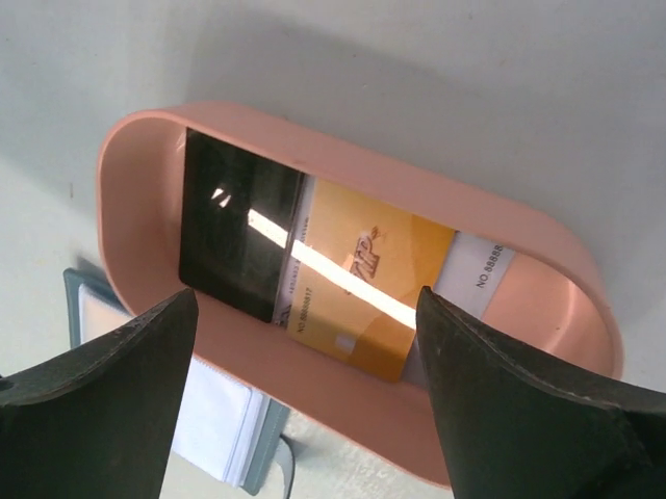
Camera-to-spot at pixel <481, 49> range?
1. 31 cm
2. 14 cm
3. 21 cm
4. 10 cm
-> 2.
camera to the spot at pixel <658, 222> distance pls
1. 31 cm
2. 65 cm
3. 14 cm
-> 3.
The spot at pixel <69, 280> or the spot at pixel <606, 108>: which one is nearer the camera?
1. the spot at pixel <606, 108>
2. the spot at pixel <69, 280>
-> 1.
